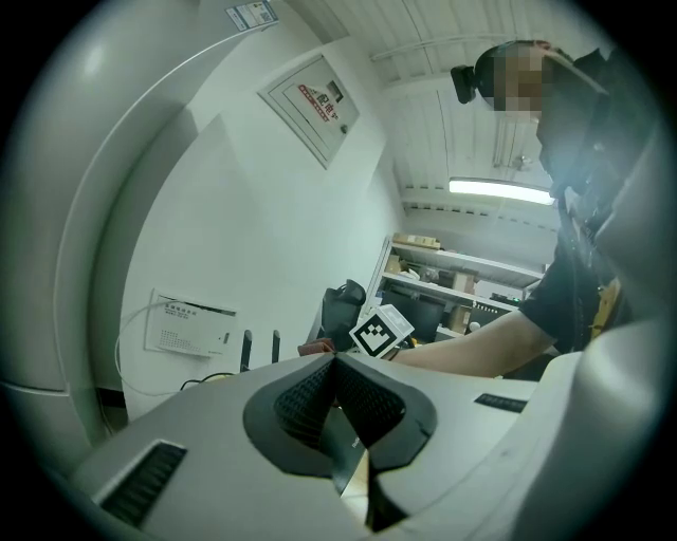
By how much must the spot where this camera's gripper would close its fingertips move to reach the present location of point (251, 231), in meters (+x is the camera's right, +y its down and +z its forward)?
(-0.332, -0.197, 0.443)

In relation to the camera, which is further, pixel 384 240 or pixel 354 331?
pixel 384 240

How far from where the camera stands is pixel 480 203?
5.540 feet

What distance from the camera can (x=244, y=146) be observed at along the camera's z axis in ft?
1.427

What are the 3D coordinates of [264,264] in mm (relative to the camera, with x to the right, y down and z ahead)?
(-300, -22, 631)

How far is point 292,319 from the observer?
82.0 cm

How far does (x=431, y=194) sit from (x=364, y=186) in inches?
66.18

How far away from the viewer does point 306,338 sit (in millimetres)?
941

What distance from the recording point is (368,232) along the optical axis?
5.595 feet

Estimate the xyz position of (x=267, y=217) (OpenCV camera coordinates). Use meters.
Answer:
(-0.277, -0.210, 0.586)

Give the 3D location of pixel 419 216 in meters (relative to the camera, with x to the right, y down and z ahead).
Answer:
(1.466, -0.964, 2.589)

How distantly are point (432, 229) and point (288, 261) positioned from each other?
8.459 feet

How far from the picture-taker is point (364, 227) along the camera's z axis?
1607mm

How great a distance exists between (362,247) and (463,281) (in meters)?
1.389

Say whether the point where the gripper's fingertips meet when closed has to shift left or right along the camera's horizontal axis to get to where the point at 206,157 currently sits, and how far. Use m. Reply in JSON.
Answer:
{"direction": "left", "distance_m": 0.419}

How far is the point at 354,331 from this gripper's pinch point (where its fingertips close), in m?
0.149

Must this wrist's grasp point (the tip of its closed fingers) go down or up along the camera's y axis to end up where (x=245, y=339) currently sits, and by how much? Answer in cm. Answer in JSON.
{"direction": "down", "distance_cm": 3.4}

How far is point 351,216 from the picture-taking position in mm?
1024

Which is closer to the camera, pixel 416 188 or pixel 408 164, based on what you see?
pixel 408 164

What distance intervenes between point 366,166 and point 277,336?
120.1 centimetres

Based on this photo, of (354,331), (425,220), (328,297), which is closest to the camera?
(354,331)

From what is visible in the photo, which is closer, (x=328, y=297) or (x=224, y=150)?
(x=224, y=150)

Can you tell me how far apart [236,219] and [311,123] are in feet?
1.890

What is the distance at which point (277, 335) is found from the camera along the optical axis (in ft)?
0.769

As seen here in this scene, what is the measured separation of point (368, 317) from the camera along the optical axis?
0.248 meters

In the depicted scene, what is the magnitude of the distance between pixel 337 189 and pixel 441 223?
7.639ft

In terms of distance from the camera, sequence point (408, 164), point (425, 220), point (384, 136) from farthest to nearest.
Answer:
point (425, 220) > point (408, 164) > point (384, 136)
